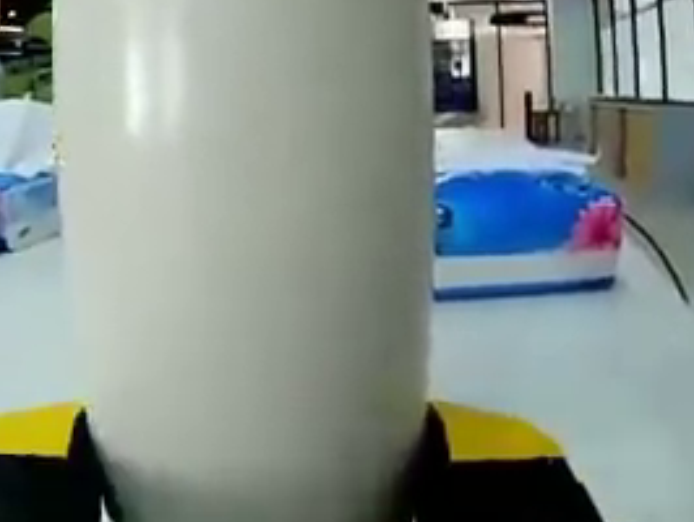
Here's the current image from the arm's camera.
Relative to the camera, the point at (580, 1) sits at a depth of 490 cm.
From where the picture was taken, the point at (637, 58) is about 479 cm away.
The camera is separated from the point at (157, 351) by 7 cm.
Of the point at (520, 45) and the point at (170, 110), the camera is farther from the point at (520, 45).
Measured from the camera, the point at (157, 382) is 7 cm away.
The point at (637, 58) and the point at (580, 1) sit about 85 cm from each other.
